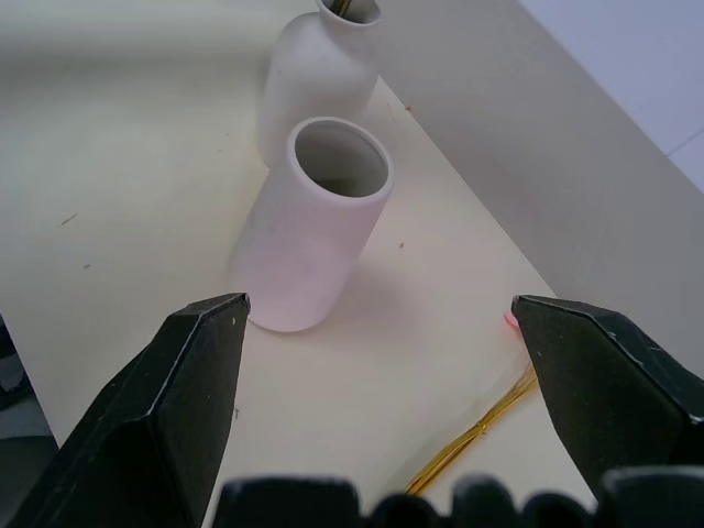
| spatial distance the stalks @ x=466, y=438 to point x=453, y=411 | 2.1 cm |
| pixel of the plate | not visible |
